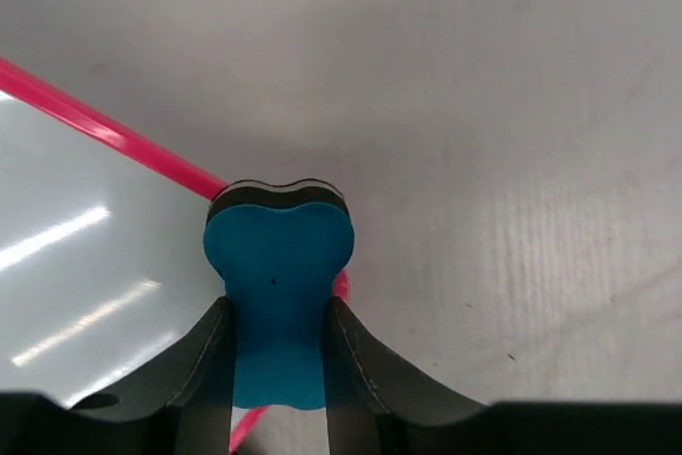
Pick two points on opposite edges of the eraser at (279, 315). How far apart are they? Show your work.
Actual span ≈ 6.6 cm
Edge pixels: (279, 186), (279, 404)
Span in pixels = 404 - 186 = 218 px
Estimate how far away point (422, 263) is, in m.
0.185
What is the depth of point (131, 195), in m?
0.222
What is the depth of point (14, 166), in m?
0.241
